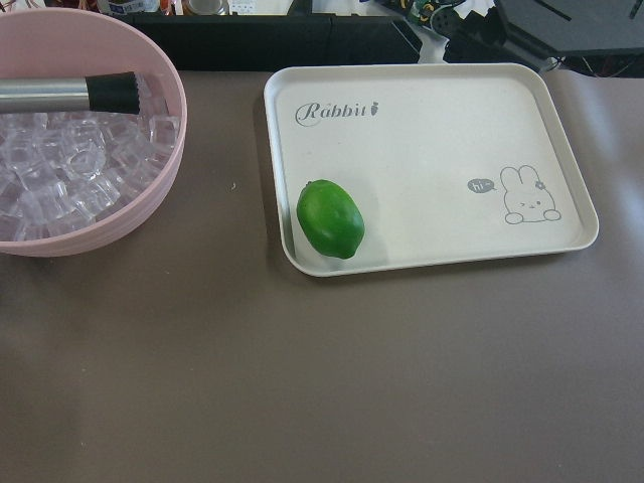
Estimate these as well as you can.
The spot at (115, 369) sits 0.356 m from the camera.
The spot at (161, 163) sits 0.350 m from the camera.
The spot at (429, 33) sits 0.647 m from the camera.
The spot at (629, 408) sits 0.398 m from the camera.
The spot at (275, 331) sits 0.382 m from the camera.
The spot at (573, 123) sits 0.510 m from the camera.
